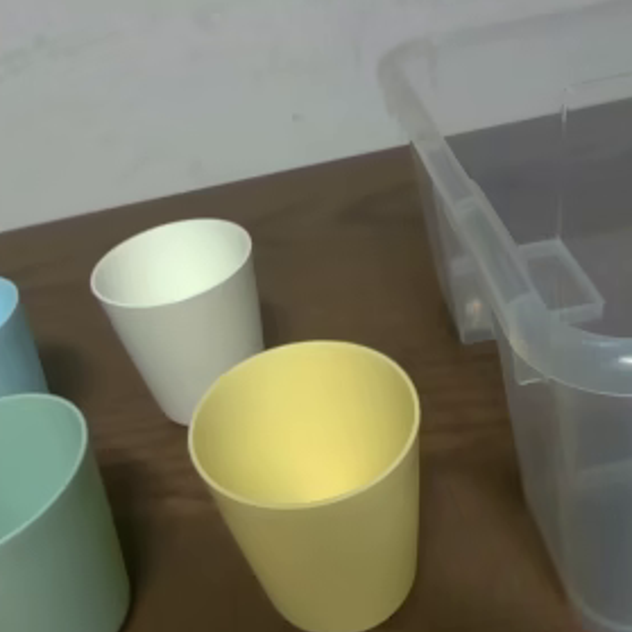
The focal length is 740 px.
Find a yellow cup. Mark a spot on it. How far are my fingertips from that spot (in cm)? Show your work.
Where the fingertips would meet: at (289, 538), depth ≈ 9.5 cm
Yellow cup: at (304, 422), depth ≈ 28.2 cm
Forward = object depth - fingertip depth = 28.2 - 9.5 = 18.7 cm
Right of the fingertips ≈ 0.4 cm
Down from the fingertips ≈ 2.1 cm
Distance = sqrt(forward^2 + right^2 + down^2) = sqrt(18.7^2 + 0.4^2 + 2.1^2) = 18.8 cm
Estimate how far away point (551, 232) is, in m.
0.435
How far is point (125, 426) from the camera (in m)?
0.376
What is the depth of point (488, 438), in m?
0.322
